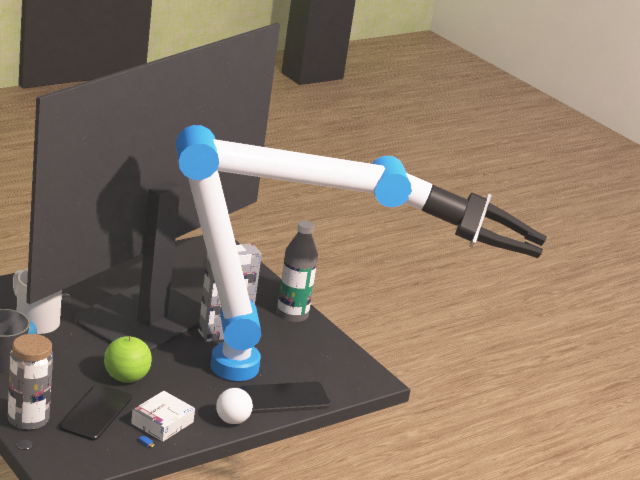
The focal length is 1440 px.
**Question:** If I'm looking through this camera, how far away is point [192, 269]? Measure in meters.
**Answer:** 2.84

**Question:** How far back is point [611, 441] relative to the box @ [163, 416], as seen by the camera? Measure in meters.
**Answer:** 1.31

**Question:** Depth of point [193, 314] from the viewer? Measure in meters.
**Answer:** 2.67

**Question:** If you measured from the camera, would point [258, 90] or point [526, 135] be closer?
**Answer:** point [258, 90]

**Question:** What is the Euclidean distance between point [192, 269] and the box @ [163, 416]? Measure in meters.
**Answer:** 0.55

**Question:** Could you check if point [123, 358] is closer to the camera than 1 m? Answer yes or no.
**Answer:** No.

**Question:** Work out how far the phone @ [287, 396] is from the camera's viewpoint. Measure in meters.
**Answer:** 2.48

